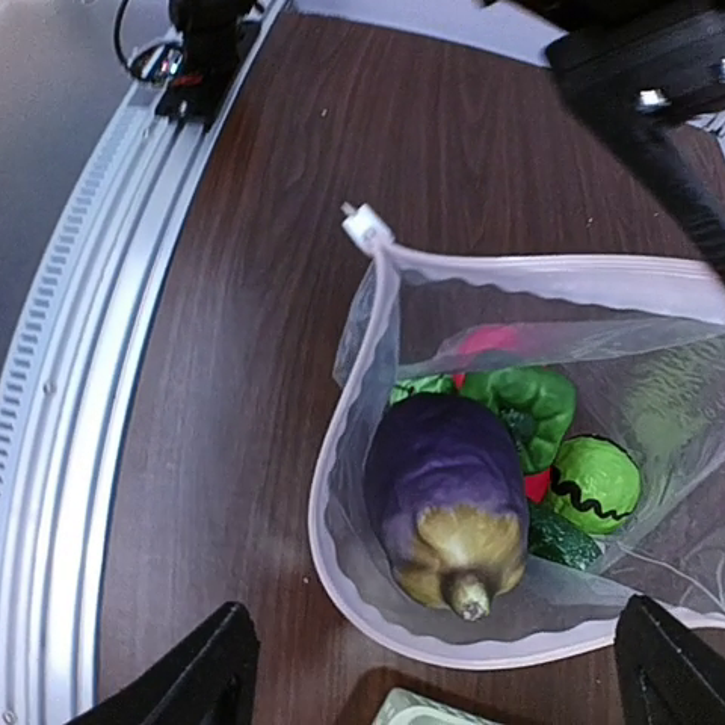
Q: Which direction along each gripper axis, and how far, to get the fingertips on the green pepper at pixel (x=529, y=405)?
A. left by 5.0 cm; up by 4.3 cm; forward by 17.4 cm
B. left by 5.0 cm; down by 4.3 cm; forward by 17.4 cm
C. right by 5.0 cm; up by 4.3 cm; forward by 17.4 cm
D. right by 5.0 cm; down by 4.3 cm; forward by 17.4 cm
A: D
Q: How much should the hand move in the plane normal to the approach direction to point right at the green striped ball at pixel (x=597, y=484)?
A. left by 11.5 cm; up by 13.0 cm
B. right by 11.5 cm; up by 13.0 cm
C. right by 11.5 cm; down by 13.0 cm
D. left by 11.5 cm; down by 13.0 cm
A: C
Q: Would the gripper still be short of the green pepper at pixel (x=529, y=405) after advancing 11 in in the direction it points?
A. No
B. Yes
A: A
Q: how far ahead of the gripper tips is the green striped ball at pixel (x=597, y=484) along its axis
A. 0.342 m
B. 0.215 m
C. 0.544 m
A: B
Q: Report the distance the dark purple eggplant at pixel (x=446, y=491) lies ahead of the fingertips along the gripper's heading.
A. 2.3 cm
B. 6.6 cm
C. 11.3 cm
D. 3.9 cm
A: B
